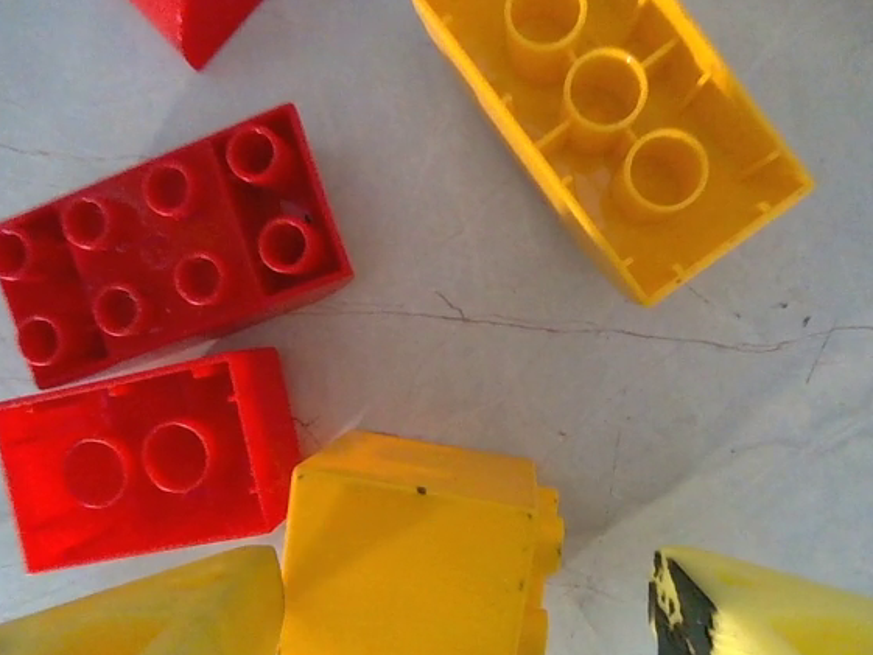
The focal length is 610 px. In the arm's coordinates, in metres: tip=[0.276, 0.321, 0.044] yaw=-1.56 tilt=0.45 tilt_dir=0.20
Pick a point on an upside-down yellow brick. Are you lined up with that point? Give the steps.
Upside-down yellow brick: at (610, 128)
Spot straight below the gripper: (464, 578)
Error right in the picture ≈ 0.023 m
Error up in the picture ≈ 0.069 m
Picture right, in the arm's axes = (cos(yaw), sin(yaw)) = (cos(-1.56), sin(-1.56)) = (0.011, -1.000)
Picture up, in the arm's axes = (-sin(yaw), cos(yaw)) = (1.000, 0.011)
Move = error right × picture right + error up × picture up = 0.023 × (0.011, -1.000) + 0.069 × (1.000, 0.011) = (0.069, -0.022) m
Target = tip + move = (0.276, 0.321) + (0.069, -0.022) = (0.345, 0.299) m
Length of the move = √(0.069² + (-0.022)²) = 0.072 m
Lined up (within 0.02 m)? 0.072 ≥ 0.02, so no
